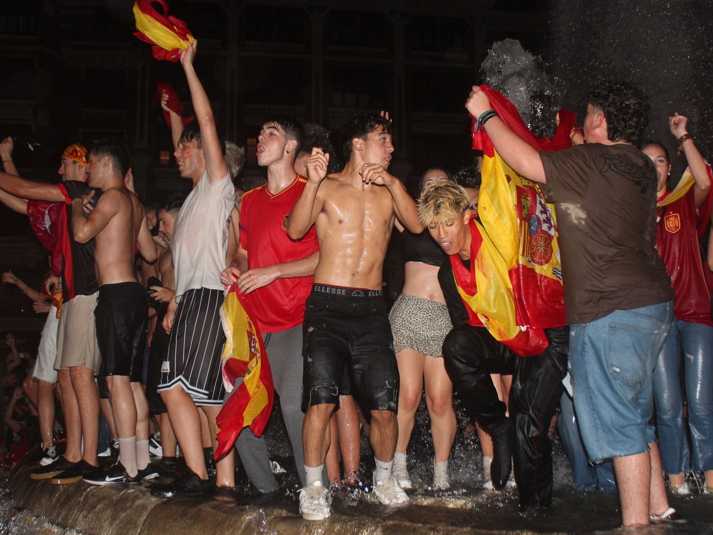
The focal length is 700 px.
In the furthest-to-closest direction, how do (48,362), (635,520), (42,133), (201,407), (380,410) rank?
1. (42,133)
2. (48,362)
3. (201,407)
4. (380,410)
5. (635,520)

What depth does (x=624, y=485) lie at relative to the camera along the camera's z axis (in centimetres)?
322

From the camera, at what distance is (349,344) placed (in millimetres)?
4155

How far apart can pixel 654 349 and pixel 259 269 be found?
7.88 feet

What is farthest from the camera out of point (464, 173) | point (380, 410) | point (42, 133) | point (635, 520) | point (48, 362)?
point (42, 133)

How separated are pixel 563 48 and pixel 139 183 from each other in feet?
79.1

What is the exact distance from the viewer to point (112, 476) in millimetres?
4773

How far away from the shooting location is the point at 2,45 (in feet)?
103

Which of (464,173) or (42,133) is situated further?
(42,133)

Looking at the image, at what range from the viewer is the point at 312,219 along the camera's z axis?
4346mm

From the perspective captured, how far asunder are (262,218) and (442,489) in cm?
223

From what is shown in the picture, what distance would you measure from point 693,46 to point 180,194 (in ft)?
21.3

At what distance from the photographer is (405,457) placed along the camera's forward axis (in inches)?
196

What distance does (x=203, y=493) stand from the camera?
435 cm

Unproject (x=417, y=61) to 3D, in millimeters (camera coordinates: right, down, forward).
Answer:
(2864, -9697, 33083)

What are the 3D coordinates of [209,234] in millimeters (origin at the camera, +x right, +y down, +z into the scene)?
(-1041, -232, 4889)

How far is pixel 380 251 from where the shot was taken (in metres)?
4.45

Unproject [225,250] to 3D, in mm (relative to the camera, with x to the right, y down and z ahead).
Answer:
(-939, -120, 4957)

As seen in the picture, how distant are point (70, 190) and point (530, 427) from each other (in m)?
3.71

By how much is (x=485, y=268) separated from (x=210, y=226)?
2.00m

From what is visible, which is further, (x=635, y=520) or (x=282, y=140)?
(x=282, y=140)

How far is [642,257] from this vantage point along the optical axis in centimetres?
341
